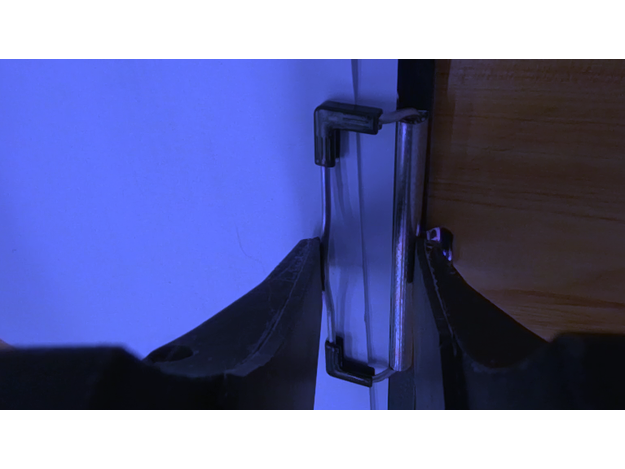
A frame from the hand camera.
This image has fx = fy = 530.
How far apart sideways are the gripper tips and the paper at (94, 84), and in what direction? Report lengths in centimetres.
9.3 cm left
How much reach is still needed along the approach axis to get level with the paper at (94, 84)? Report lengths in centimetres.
6.2 cm
